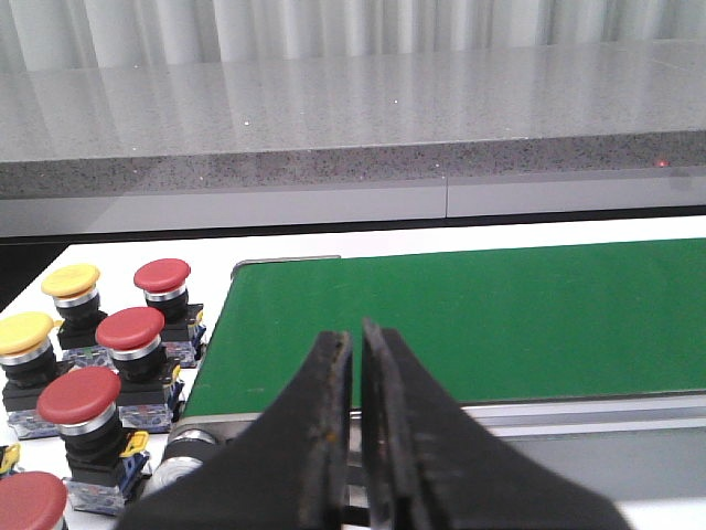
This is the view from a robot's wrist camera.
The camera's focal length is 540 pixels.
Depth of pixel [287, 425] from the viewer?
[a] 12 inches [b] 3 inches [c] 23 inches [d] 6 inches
b
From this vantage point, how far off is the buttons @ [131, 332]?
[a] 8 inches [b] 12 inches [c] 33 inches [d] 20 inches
b
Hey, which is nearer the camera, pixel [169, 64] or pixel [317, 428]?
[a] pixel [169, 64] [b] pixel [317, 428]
b
